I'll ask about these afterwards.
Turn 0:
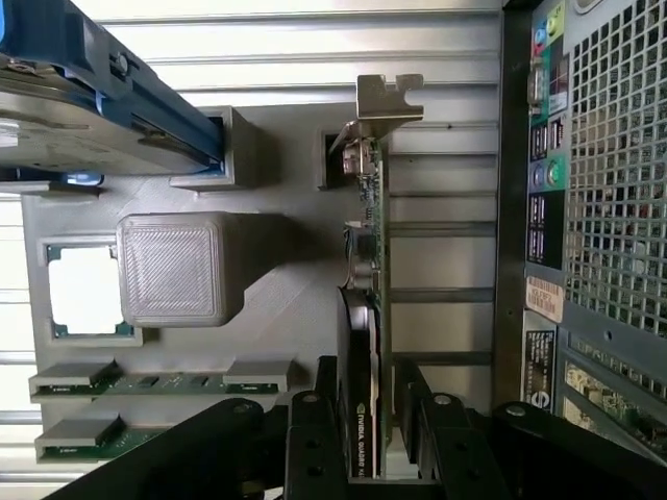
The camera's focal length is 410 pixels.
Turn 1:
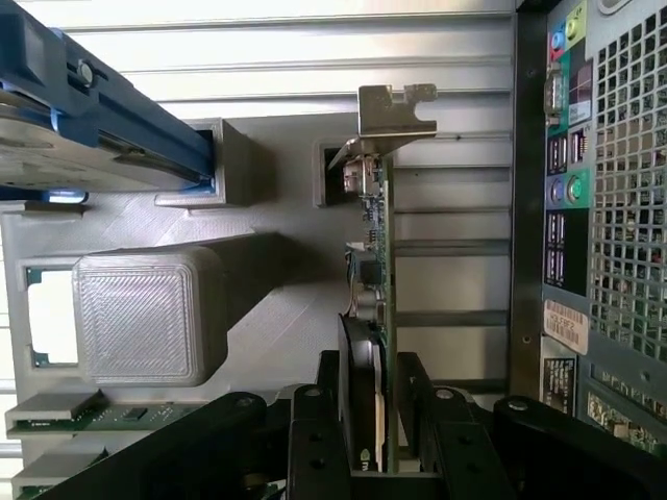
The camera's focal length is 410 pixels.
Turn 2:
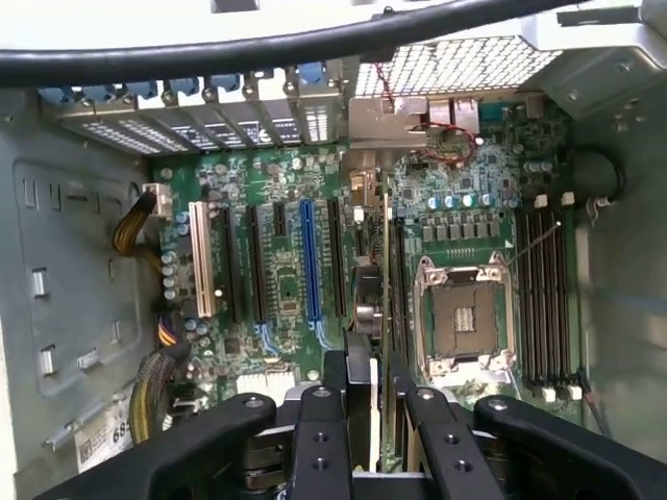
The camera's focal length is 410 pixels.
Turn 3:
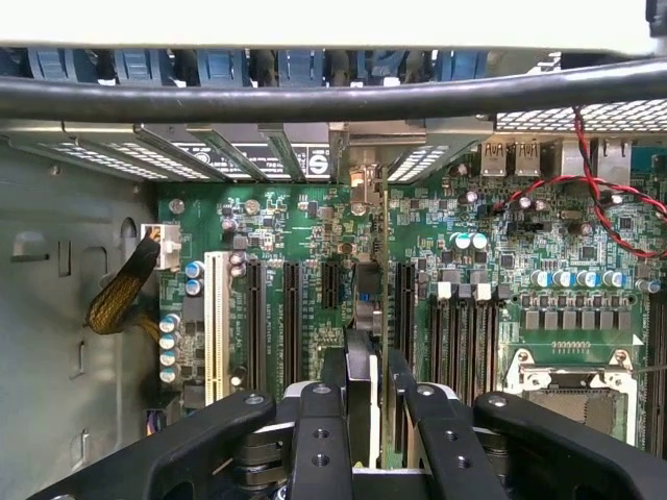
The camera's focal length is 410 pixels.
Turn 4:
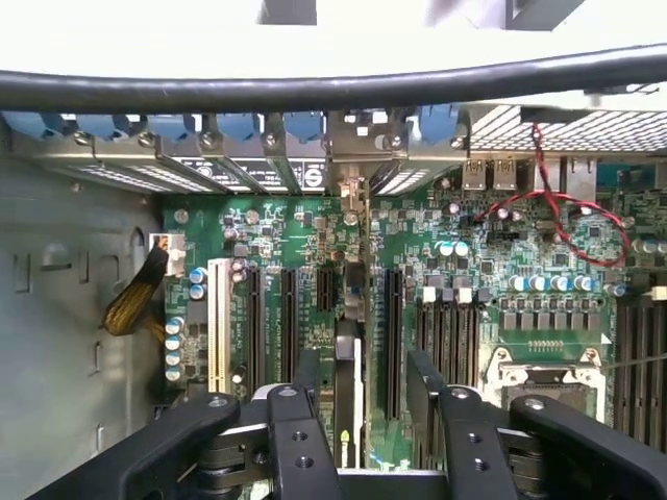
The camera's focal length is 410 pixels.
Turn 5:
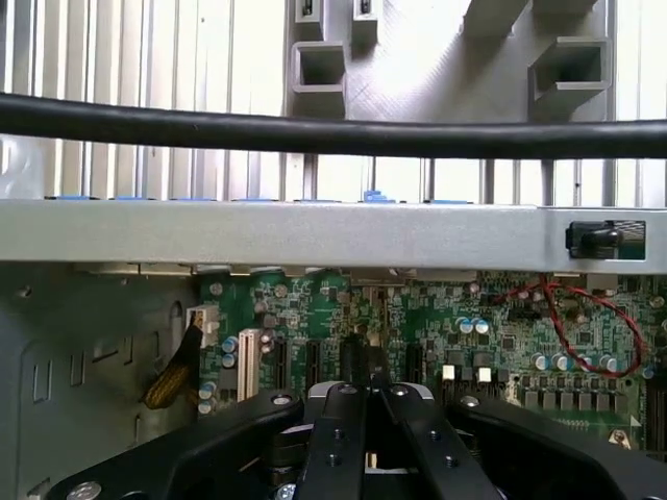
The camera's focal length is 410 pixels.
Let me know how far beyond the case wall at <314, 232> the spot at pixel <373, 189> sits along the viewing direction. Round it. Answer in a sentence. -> The distance from the camera to the spot at pixel <373, 189> exceeds that to the case wall at <314, 232> by 0.17 m.
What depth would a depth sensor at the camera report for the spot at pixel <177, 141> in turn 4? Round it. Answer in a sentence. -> The distance from the camera to the spot at pixel <177, 141> in turn 4 is 0.13 m.
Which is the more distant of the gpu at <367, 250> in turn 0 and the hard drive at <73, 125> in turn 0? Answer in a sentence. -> Looking at the gpu at <367, 250> in turn 0 and the hard drive at <73, 125> in turn 0, the one further back is the gpu.
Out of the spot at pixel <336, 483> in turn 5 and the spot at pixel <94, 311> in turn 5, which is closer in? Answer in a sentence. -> The spot at pixel <336, 483> in turn 5 and the spot at pixel <94, 311> in turn 5 differ in depth, and the closer of them is the spot at pixel <336, 483> in turn 5.
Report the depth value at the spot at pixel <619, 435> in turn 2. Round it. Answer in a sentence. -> The spot at pixel <619, 435> in turn 2 has a depth from the camera of 0.28 m.
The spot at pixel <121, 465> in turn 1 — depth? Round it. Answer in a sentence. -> Along the camera's viewing axis, the spot at pixel <121, 465> in turn 1 is 0.08 m out.
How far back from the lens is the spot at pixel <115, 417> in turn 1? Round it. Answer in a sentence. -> The camera is separated from the spot at pixel <115, 417> in turn 1 by 0.22 m.
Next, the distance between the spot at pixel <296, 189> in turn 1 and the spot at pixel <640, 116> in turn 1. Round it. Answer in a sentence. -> The real-world distance between the spot at pixel <296, 189> in turn 1 and the spot at pixel <640, 116> in turn 1 is approximately 0.15 m.
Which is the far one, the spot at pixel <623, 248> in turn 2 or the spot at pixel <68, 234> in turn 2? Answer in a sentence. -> Between the spot at pixel <623, 248> in turn 2 and the spot at pixel <68, 234> in turn 2, the object deeper in the scene is the spot at pixel <623, 248> in turn 2.
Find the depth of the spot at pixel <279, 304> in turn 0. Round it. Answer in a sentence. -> The spot at pixel <279, 304> in turn 0 appears at a camera distance of 0.24 m.
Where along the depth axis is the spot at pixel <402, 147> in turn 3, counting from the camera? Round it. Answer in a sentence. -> The photo places the spot at pixel <402, 147> in turn 3 at a depth of 0.13 m.
